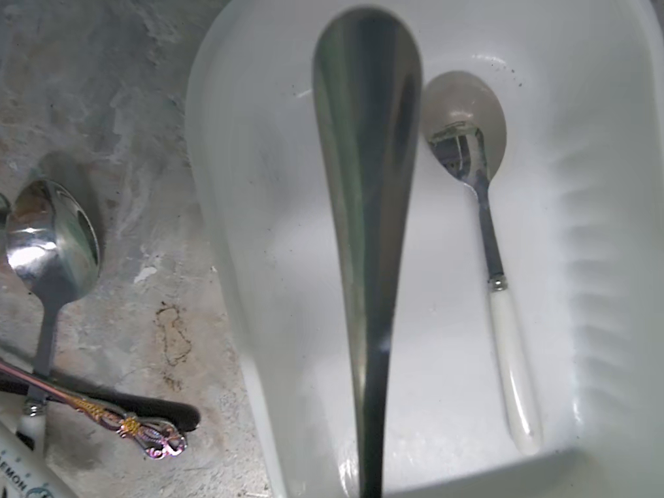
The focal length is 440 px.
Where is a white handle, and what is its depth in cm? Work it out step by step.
Pixel: (512, 361)
Opposite edges: (497, 290), (530, 454)
Apparent size = √((530 - 497)² + (454 - 290)²) = 167 px
Real size ≈ 8.2 cm
Depth = focal length · real size / apparent size = 440 · 8.2 / 167 = 21.6 cm
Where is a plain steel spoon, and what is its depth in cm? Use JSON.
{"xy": [464, 118], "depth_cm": 21.2}
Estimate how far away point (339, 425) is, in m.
0.226
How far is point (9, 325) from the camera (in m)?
0.214
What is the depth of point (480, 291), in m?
0.223
